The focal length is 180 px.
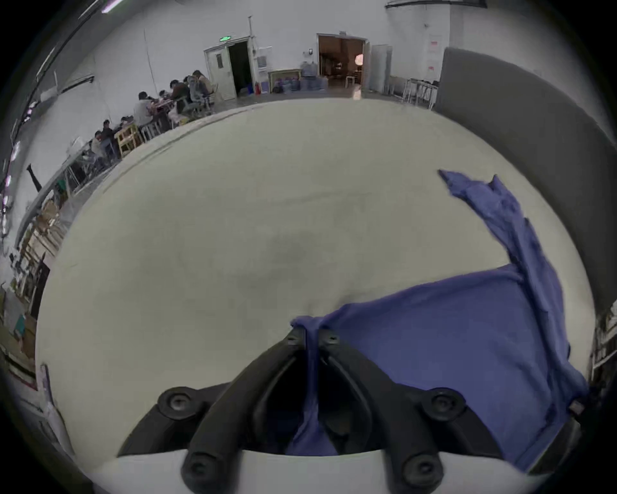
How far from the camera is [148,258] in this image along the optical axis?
18.8cm

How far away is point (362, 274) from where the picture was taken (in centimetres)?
17.0

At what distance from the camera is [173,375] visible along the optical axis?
0.365 feet

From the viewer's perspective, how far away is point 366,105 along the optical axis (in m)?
0.640

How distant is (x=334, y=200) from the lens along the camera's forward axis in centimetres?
23.2

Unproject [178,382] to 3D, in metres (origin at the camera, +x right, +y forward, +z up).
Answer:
(-0.119, 0.108, -0.123)

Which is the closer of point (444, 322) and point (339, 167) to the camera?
point (444, 322)

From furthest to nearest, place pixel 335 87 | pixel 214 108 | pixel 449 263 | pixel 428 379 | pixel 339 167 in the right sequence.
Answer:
pixel 335 87 → pixel 214 108 → pixel 339 167 → pixel 449 263 → pixel 428 379

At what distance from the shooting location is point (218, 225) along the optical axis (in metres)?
0.215

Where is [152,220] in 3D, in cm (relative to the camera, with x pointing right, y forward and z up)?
(-26.2, 23.2, 4.5)

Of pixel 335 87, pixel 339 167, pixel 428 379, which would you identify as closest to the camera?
pixel 428 379

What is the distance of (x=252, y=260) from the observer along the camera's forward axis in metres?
0.183

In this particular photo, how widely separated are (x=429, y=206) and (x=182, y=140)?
74.4 cm

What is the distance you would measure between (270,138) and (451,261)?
0.427 m

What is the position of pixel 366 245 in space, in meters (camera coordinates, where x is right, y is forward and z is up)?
(0.062, 0.189, 0.002)

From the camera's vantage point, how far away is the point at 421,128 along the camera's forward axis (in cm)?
46.7

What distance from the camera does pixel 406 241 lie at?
0.191 meters

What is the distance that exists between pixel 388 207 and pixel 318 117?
443mm

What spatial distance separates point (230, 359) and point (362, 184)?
268mm

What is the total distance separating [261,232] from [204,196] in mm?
139

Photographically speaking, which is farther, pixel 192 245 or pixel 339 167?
pixel 339 167

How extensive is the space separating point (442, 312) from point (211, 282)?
0.222m
